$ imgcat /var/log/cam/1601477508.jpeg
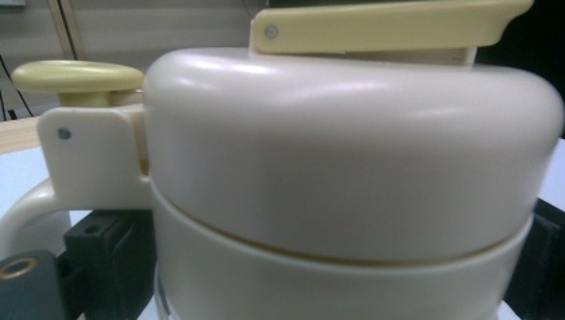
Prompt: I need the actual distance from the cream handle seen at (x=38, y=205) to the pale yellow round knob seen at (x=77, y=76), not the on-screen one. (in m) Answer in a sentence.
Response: As the crow flies, the cream handle seen at (x=38, y=205) to the pale yellow round knob seen at (x=77, y=76) is 0.033 m.

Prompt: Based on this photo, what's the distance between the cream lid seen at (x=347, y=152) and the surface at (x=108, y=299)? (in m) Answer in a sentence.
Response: The distance separating the cream lid seen at (x=347, y=152) and the surface at (x=108, y=299) is roughly 0.061 m.

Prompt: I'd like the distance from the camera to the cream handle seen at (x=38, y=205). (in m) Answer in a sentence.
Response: The z-distance from the camera to the cream handle seen at (x=38, y=205) is 0.068 m.

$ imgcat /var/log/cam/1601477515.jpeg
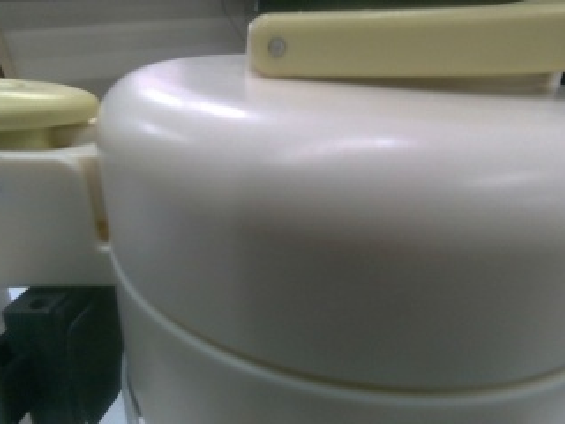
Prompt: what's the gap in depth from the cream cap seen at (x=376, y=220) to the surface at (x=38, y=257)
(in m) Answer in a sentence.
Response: Seen from the camera, the surface at (x=38, y=257) lies further off than the cream cap seen at (x=376, y=220) by about 0.025 m.

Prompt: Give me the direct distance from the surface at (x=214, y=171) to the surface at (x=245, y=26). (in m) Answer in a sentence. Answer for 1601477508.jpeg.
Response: As the crow flies, the surface at (x=214, y=171) to the surface at (x=245, y=26) is 1.572 m.

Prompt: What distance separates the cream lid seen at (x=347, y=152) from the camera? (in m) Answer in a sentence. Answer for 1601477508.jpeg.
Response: The picture puts the cream lid seen at (x=347, y=152) at a depth of 0.040 m.

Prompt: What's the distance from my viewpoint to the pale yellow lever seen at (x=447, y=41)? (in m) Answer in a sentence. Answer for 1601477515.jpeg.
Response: The distance between the lens and the pale yellow lever seen at (x=447, y=41) is 0.053 m.

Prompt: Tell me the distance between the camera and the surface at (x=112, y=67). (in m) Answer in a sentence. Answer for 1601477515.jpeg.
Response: Measured from the camera, the surface at (x=112, y=67) is 1.250 m away.

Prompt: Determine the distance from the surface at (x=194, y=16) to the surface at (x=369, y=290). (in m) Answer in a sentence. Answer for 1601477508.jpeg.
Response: The straight-line distance between the surface at (x=194, y=16) and the surface at (x=369, y=290) is 1.454 m.

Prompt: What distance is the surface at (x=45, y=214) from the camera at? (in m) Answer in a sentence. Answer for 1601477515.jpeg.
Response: The range from the camera to the surface at (x=45, y=214) is 0.063 m.

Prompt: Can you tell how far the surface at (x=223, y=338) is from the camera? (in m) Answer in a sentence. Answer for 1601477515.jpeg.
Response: The camera sees the surface at (x=223, y=338) at a depth of 0.053 m.

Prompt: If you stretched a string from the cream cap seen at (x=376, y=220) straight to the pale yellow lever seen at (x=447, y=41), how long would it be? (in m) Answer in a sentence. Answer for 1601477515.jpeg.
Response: The real-world distance between the cream cap seen at (x=376, y=220) and the pale yellow lever seen at (x=447, y=41) is approximately 0.030 m.

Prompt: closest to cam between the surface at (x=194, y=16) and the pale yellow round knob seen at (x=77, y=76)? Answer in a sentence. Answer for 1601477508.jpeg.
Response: Between the surface at (x=194, y=16) and the pale yellow round knob seen at (x=77, y=76), the lens is nearest to the pale yellow round knob seen at (x=77, y=76).

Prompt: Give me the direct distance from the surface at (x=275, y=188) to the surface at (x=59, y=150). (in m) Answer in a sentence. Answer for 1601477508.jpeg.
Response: The 3D distance between the surface at (x=275, y=188) and the surface at (x=59, y=150) comes to 0.051 m.

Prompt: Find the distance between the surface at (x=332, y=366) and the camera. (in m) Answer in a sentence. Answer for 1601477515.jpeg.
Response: The range from the camera to the surface at (x=332, y=366) is 0.050 m.

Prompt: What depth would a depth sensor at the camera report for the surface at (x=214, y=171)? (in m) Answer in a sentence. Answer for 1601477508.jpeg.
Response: The distance from the camera to the surface at (x=214, y=171) is 0.047 m.

